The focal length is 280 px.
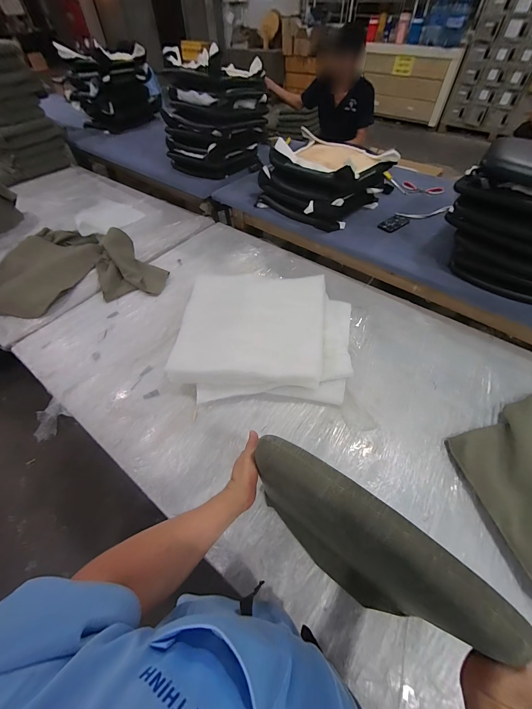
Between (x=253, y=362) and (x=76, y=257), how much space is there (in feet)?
3.862

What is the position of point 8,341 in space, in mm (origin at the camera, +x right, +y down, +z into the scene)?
(-1048, -55, 1136)

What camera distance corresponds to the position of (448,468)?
0.803 meters

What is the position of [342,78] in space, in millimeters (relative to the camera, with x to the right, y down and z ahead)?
(491, -1770, 1792)

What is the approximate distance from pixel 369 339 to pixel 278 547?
29.82 inches

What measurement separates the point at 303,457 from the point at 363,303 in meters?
0.917

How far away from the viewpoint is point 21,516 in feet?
4.312

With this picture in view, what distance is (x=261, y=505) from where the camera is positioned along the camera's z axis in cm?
75.7

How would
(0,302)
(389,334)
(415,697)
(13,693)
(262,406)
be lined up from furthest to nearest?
(0,302) > (389,334) > (262,406) > (415,697) > (13,693)

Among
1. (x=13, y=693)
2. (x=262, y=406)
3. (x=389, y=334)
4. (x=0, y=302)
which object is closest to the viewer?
(x=13, y=693)

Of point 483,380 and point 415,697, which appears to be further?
point 483,380

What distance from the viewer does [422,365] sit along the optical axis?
3.306 feet

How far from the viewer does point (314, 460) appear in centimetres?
44.8

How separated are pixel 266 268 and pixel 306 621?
130.1 centimetres

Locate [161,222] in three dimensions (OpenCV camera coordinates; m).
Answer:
(-0.611, -0.772, 1.638)

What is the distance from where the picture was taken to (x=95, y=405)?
95.4 centimetres

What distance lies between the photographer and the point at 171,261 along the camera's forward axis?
4.625 ft

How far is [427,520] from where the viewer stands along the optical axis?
0.732 m

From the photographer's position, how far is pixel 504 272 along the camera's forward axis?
100.6cm

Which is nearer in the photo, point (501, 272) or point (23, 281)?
point (501, 272)

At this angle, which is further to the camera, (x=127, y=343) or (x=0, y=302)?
(x=0, y=302)

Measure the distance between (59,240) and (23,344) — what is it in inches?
27.08

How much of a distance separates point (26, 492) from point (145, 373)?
997mm
